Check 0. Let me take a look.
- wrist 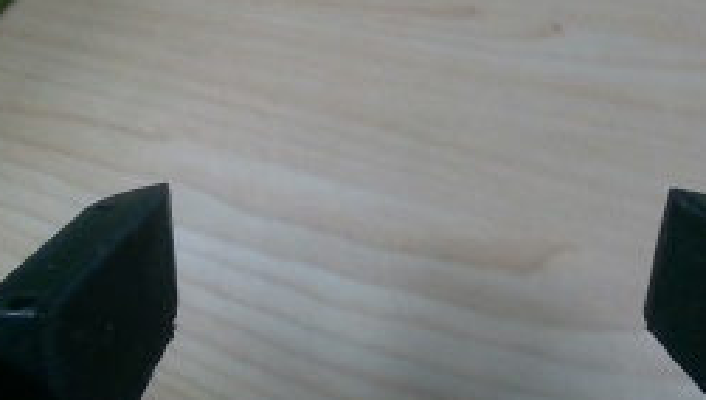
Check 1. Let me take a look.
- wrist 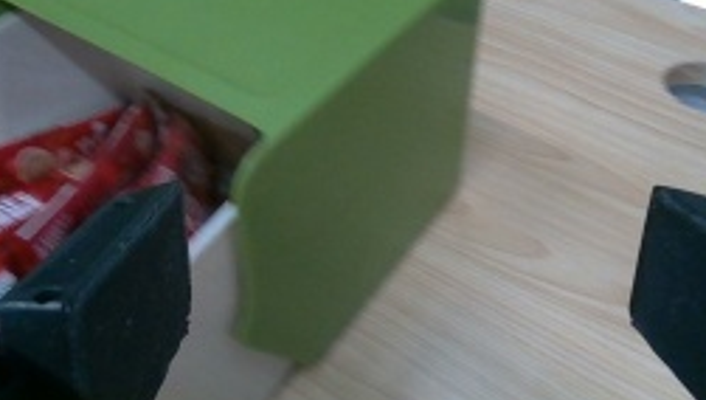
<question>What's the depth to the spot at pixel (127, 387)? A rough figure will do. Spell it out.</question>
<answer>seventy-four millimetres</answer>
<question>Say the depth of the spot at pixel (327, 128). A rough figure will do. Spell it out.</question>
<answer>one hundred seventy-four millimetres</answer>
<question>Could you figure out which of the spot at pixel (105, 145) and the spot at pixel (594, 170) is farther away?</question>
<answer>the spot at pixel (594, 170)</answer>
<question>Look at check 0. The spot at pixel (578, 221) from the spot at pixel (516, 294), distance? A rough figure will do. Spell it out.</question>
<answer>thirty-three millimetres</answer>
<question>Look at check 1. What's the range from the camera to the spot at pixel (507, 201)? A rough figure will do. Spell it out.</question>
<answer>three hundred eight millimetres</answer>
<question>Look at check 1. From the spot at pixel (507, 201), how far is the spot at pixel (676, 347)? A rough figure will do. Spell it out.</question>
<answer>two hundred twenty-three millimetres</answer>
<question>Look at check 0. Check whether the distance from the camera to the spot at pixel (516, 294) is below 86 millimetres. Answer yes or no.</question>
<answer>no</answer>
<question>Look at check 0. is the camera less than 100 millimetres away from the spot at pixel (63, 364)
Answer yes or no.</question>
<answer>yes</answer>
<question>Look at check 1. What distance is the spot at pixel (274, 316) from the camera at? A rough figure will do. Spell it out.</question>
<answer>one hundred ninety-seven millimetres</answer>
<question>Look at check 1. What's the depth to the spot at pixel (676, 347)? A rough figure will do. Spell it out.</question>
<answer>eighty-eight millimetres</answer>
